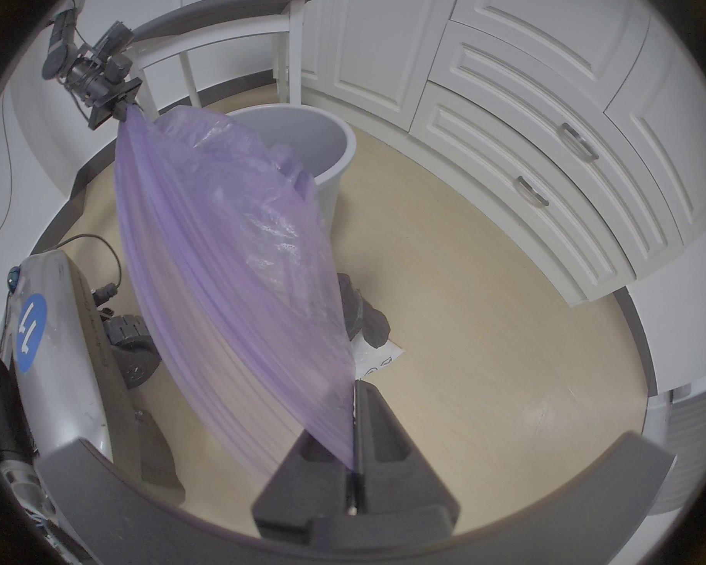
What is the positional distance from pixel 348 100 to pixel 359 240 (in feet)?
1.930

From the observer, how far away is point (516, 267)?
1.598 ft

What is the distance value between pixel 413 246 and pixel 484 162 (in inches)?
13.06

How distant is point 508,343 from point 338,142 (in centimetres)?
52.9

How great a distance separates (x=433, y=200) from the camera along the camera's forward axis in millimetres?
532

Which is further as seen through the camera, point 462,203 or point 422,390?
point 462,203

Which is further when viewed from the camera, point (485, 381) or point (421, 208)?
point (421, 208)

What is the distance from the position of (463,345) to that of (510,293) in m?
0.230

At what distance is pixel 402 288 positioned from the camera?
402 millimetres

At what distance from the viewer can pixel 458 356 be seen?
36.2 centimetres

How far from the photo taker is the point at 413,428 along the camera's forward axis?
11.72 inches

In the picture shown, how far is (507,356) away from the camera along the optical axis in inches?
14.78

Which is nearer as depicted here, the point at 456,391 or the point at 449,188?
the point at 456,391

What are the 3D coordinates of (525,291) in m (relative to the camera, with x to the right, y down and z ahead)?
(0.489, 0.026, 0.459)

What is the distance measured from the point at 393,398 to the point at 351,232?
346 mm

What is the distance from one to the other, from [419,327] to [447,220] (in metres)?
0.318

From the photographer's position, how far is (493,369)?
0.359 meters

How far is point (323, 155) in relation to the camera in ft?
0.894

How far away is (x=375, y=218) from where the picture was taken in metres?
0.468

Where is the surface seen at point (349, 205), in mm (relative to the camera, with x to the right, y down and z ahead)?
(-7, -191, 475)

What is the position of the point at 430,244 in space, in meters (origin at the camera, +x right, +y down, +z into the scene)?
(0.189, -0.093, 0.462)

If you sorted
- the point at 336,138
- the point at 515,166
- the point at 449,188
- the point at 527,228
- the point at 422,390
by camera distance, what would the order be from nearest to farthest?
the point at 336,138, the point at 422,390, the point at 515,166, the point at 527,228, the point at 449,188

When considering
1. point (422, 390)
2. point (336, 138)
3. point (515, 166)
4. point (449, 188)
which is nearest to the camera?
point (336, 138)
